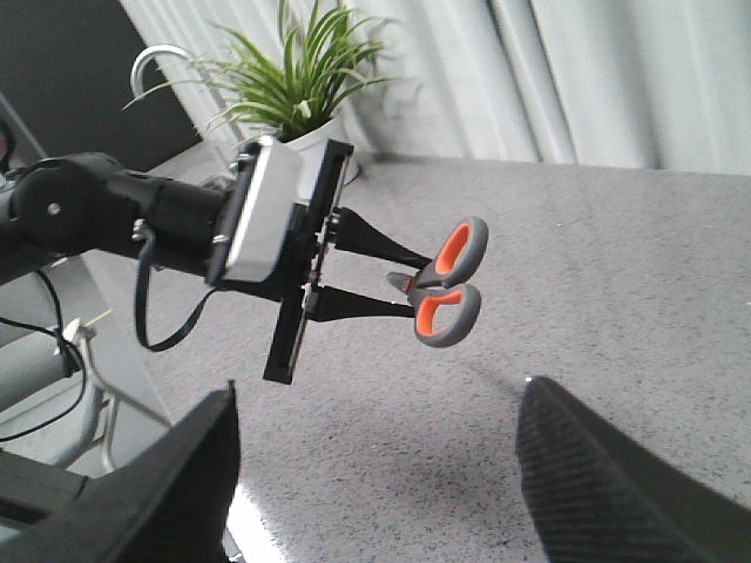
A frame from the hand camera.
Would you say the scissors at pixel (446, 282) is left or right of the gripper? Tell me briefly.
Hmm, right.
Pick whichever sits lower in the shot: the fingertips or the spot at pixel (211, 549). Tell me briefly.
The spot at pixel (211, 549) is lower in the shot.
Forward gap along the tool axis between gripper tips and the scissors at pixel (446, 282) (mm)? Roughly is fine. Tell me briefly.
Roughly 214 mm ahead of the tips.
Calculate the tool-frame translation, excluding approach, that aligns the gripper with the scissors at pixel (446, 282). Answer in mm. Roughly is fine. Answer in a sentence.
It's 41 mm right and 55 mm down in the gripper's frame.
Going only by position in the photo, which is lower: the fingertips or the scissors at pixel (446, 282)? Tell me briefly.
In the photo, the fingertips appear lower than the scissors at pixel (446, 282).
